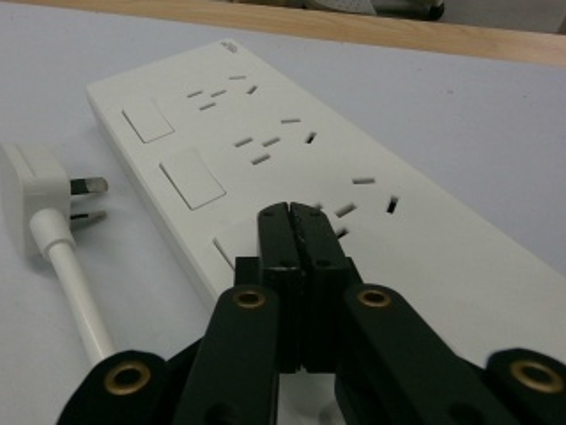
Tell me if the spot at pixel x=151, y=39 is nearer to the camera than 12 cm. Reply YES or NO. NO
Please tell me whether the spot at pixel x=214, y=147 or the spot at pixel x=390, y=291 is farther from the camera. The spot at pixel x=214, y=147
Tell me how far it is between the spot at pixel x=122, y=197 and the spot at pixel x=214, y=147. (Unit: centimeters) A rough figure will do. ~5 cm
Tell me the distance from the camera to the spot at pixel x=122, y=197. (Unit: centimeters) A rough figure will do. ~17 cm
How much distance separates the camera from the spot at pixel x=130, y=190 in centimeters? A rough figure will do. ~17 cm
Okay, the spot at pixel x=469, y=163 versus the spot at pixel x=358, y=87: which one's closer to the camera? The spot at pixel x=469, y=163
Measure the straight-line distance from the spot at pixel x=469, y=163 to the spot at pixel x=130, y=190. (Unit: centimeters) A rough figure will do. ~16 cm
